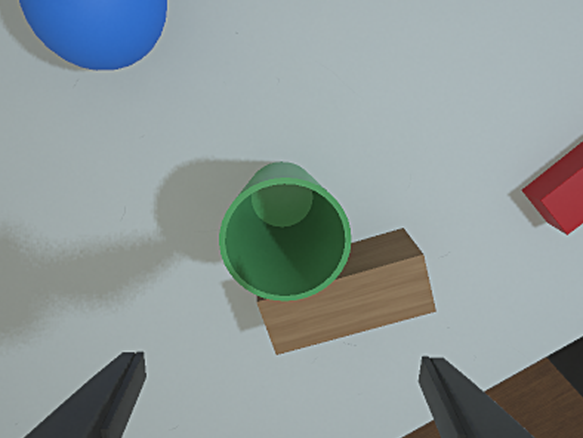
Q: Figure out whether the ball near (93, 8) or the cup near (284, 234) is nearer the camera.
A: ball
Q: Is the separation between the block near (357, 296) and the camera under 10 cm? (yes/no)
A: No
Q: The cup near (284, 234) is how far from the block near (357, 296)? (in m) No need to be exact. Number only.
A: 0.06
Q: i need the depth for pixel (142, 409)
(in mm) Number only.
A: 367
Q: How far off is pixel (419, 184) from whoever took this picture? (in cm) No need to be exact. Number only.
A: 32
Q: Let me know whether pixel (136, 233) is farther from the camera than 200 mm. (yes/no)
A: Yes
